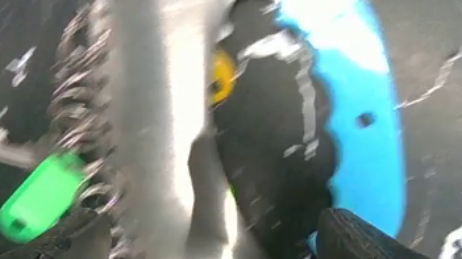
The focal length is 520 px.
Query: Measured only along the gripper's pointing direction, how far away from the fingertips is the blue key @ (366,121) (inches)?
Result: 2.2 inches
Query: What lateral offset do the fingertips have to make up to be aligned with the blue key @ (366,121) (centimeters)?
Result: right 6.5 centimeters
